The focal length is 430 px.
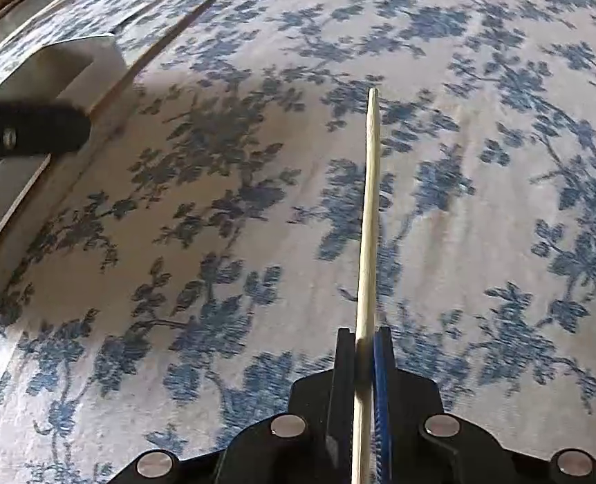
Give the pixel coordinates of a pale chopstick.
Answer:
(370, 201)

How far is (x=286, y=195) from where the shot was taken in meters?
0.213

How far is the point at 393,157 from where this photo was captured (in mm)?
214

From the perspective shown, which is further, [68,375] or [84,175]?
[84,175]

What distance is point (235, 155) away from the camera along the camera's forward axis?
0.782 ft

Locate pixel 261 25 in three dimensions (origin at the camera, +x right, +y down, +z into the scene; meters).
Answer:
(-0.037, -0.186, 0.335)

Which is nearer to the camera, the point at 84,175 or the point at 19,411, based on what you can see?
the point at 19,411

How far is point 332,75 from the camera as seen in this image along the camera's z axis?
0.268 metres

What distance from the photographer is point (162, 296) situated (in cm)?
19.1

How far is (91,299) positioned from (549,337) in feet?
0.694

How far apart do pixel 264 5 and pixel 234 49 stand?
0.088 meters

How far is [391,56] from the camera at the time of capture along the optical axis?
0.271 metres

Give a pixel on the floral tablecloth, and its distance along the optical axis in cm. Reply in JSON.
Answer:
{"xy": [572, 186], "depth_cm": 18.2}

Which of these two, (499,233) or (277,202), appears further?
(277,202)

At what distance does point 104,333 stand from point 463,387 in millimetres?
160

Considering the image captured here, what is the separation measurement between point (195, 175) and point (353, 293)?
117 millimetres

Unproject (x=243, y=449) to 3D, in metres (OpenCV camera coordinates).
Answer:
(-0.011, 0.039, 0.074)

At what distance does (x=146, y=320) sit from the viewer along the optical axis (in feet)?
0.608

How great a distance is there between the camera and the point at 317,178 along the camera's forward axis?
0.706 feet
